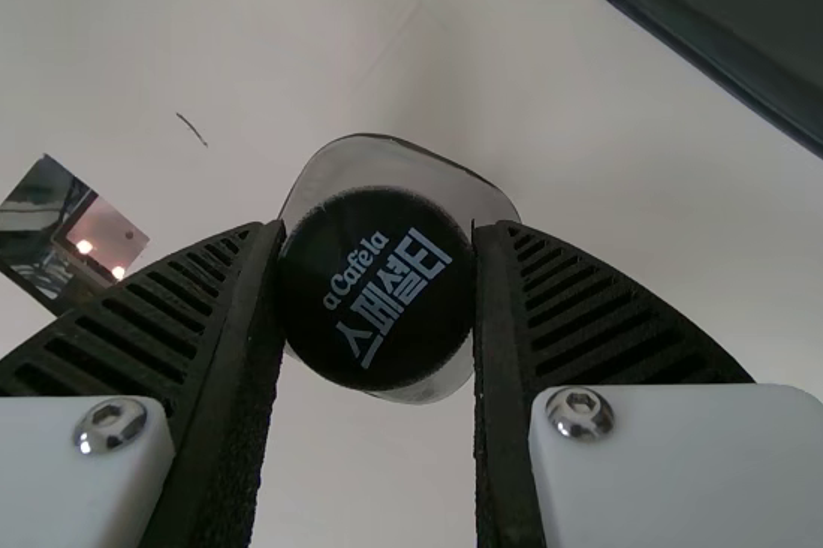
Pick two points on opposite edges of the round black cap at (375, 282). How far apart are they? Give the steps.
Actual size ~ 3.7 cm
Edge pixels: (375, 189), (375, 390)
Apparent size = 390 - 189 = 201 px
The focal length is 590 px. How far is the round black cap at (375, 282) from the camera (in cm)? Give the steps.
Distance = focal length * actual size / apparent size = 590 * 3.7 / 201 = 10.9 cm
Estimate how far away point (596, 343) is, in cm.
8.2
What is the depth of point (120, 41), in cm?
29.9
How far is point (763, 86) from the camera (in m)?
0.282
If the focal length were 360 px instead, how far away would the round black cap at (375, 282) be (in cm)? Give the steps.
Distance = focal length * actual size / apparent size = 360 * 3.7 / 201 = 6.6 cm
